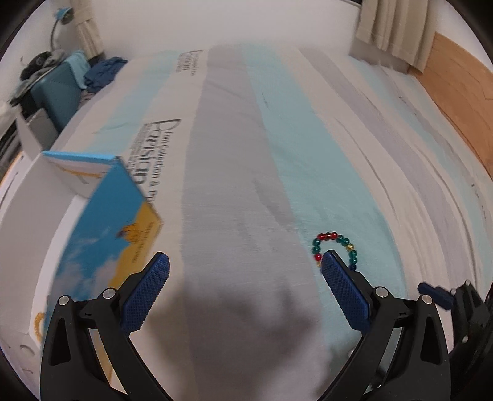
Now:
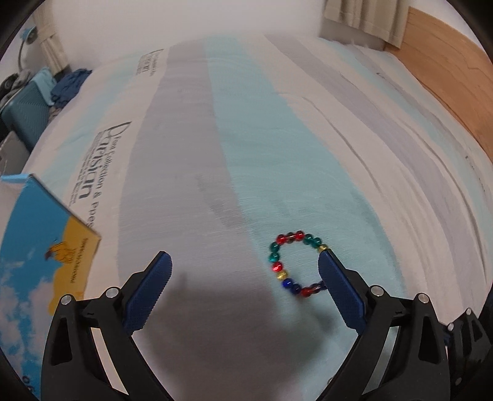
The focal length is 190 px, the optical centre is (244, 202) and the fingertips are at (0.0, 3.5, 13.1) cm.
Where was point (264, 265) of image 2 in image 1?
[309, 255]
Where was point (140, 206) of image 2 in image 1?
[204, 200]
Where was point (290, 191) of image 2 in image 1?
[327, 201]
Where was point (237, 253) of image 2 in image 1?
[289, 244]
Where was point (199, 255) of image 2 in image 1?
[258, 244]
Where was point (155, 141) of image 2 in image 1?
[210, 142]
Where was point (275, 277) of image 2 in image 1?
[316, 265]
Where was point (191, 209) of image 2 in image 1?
[250, 207]
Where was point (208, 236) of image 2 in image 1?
[265, 230]
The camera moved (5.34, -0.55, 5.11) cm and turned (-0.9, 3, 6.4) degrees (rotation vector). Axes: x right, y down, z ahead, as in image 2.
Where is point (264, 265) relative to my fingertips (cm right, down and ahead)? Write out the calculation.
Same point in image 1: (309, 255)
Lens distortion: too large to triangulate
Depth by eye ≈ 16.7 cm
Right of the camera ≈ 1.8 cm
Down from the camera ≈ 5.7 cm
From the fingertips = (right, down, depth) − fingertips = (1.8, 5.7, 16.7) − (0.0, 3.5, 13.1) = (1.8, 2.2, 3.6) cm
Would the fingertips close on that exact spot? no
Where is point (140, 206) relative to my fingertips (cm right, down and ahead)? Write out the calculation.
Same point in image 1: (204, 200)
Lens distortion: too large to triangulate
Depth by eye ≈ 20.1 cm
Right of the camera ≈ -12.3 cm
Down from the camera ≈ 0.5 cm
From the fingertips = (right, down, depth) − fingertips = (-12.3, 0.5, 20.1) − (0.0, 3.5, 13.1) = (-12.3, -3.0, 7.0) cm
Would the fingertips close on that exact spot? no
